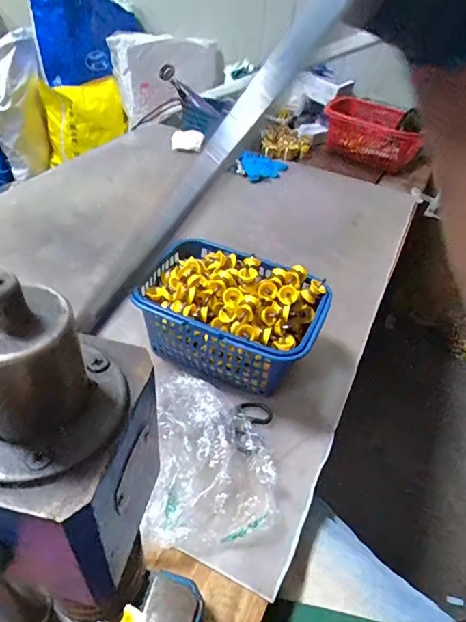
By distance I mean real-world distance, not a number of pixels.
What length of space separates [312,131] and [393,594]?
1151 millimetres

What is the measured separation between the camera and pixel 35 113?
1.591 m

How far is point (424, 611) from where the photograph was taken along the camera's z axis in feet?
1.461

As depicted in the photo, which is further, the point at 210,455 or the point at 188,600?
the point at 210,455

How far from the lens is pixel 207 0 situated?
1418mm

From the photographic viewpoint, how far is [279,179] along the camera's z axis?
3.635 feet

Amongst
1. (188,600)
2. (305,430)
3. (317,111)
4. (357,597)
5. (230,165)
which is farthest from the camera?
(317,111)

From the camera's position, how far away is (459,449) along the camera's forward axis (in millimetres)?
1213

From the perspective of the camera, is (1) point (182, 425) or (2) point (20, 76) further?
(2) point (20, 76)

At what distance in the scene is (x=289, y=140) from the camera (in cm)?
122.5

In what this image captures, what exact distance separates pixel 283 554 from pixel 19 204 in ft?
2.422

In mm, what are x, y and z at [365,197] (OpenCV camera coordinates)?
(302, -258, 1014)

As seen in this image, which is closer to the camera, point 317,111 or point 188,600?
point 188,600

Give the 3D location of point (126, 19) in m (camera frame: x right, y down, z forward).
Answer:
(-0.350, -0.961, 1.473)

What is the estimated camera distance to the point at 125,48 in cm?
135.8

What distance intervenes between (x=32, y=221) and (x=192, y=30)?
3.683 feet

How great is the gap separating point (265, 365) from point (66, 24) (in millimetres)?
1318

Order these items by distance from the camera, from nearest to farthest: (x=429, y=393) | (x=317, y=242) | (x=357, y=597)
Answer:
(x=357, y=597) → (x=317, y=242) → (x=429, y=393)

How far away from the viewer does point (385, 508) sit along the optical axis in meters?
1.192

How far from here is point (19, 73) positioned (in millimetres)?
1458

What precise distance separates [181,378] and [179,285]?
11.9 centimetres

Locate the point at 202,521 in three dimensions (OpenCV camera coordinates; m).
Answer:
(-0.032, 0.220, 0.467)

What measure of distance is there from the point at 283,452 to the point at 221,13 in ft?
4.633
